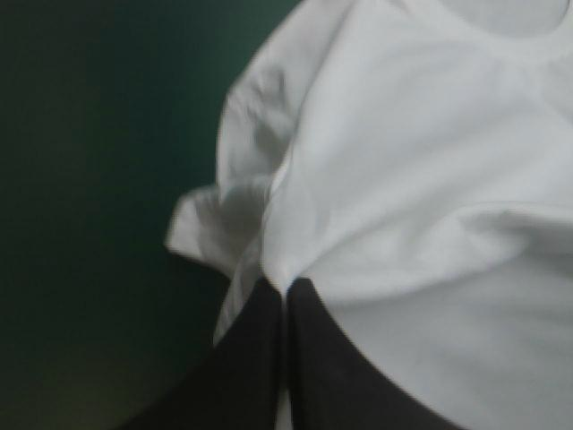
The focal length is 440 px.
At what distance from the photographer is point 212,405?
6.4cm

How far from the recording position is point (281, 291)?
0.349 feet

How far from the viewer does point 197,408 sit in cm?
6.3

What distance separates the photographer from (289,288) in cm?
10.8

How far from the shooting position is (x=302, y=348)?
0.273 ft

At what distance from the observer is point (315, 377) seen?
0.07 m

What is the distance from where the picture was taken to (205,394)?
6.7 cm

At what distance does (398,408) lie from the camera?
2.48 inches
